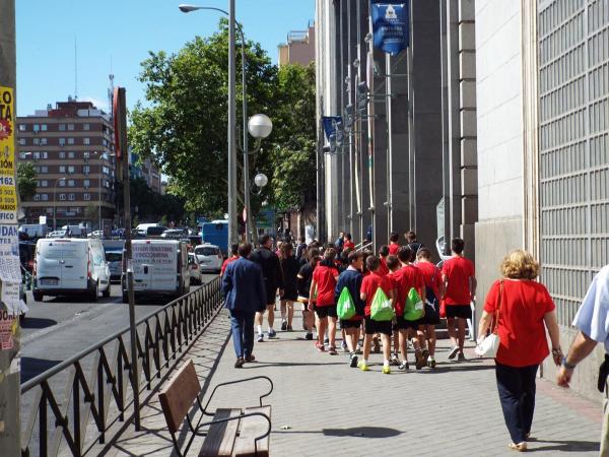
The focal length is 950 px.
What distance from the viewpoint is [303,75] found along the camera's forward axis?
248 feet

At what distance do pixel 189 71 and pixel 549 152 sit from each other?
52.1 m

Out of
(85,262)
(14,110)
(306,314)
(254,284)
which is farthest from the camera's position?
(85,262)

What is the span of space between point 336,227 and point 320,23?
22.8 meters

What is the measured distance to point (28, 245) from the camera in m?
43.1

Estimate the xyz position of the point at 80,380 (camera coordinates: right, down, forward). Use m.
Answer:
(-1.69, 1.15, 7.20)

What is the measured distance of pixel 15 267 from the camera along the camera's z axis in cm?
439

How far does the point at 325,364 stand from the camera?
13.7 m

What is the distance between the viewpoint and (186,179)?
203 ft

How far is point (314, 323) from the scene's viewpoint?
61.0 feet

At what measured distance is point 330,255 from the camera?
15266 mm

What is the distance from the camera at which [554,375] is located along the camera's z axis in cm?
1114

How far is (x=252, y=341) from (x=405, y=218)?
14525 millimetres

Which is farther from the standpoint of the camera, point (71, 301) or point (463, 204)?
point (71, 301)

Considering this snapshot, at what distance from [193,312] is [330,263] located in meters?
3.53

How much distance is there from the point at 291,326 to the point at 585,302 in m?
15.0

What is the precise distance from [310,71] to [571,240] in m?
68.7

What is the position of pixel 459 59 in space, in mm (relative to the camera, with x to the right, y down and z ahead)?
(3025, -3303, 18609)

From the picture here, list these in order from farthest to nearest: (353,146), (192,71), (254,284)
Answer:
(192,71)
(353,146)
(254,284)

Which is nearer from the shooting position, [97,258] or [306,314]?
[306,314]

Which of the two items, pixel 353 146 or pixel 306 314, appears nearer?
pixel 306 314

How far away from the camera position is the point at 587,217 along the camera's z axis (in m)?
10.4

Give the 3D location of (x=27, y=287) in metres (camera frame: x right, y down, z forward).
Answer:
(-11.43, 2.45, 39.34)
